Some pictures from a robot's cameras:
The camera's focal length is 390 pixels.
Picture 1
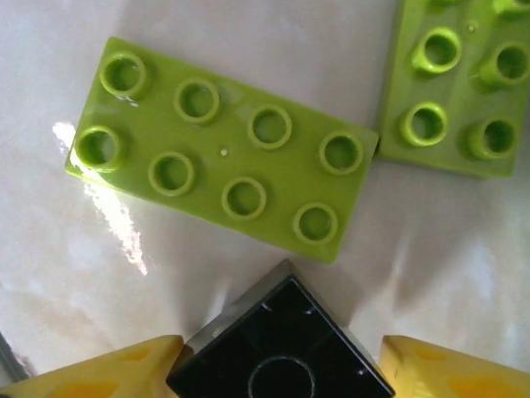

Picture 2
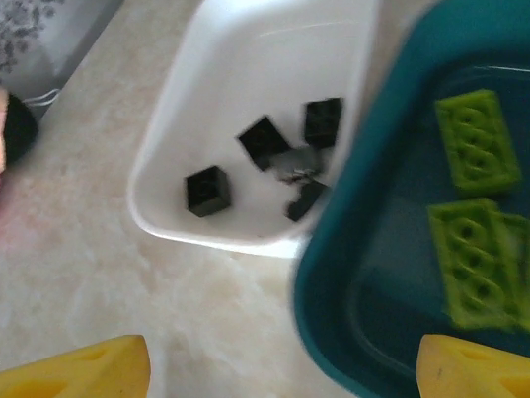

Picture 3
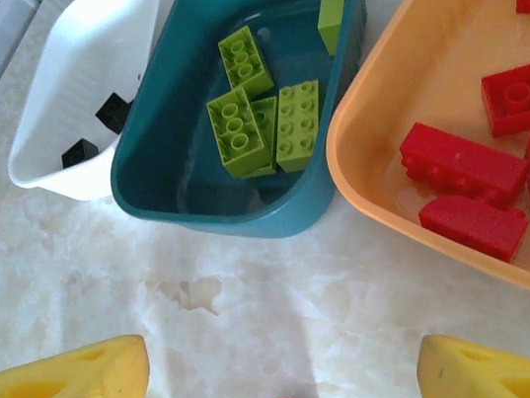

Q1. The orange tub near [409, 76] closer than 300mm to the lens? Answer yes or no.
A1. Yes

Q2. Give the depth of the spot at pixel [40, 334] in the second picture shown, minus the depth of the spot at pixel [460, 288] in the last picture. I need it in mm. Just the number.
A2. 150

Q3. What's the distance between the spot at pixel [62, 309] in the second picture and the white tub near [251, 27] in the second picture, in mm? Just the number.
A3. 318

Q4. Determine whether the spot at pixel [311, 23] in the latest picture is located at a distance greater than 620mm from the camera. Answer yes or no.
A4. No

